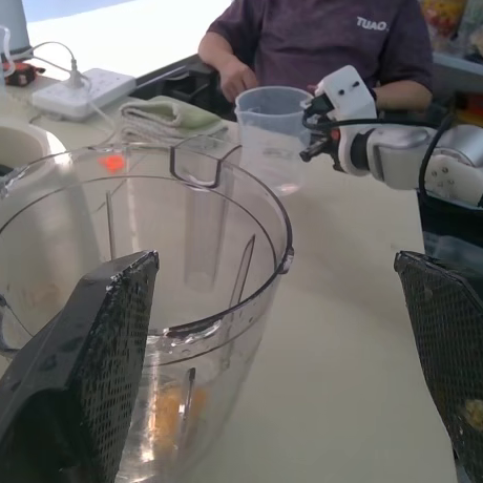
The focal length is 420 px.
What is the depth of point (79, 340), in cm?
6.1
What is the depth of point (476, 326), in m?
0.068
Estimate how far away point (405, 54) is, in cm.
102.2
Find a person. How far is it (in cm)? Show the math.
Pixel: (322, 32)
Opposite edges: (203, 38), (431, 45)
Span in pixels = √((431 - 203)² + (45 - 38)²) = 228 px
Actual span ≈ 58.0 cm
Distance from the camera = focal length × actual span / span in pixels = 420 × 58.0 / 228 = 106.8 cm
